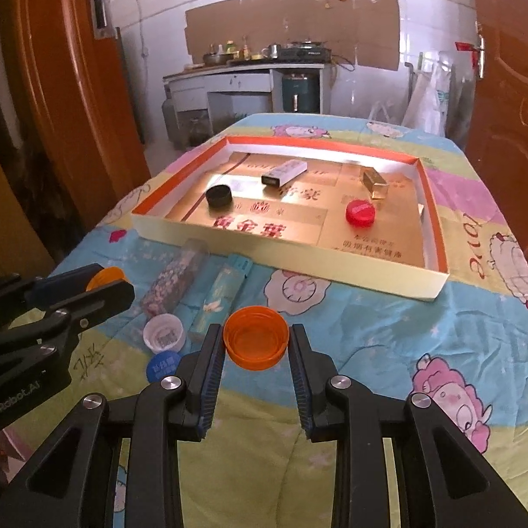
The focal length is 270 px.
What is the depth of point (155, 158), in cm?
221.5
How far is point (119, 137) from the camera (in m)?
0.31
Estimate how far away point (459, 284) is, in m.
0.19
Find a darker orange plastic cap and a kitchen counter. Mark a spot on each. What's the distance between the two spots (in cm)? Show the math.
Darker orange plastic cap: at (256, 343), depth ≈ 11.7 cm
Kitchen counter: at (246, 78), depth ≈ 143.5 cm
Gap across the image ≈ 124.4 cm
Depth gap = 143.5 - 11.7 = 131.8 cm
Total distance = sqrt(gap across the image^2 + depth gap^2) = sqrt(124.4^2 + 131.8^2) = 181.2 cm
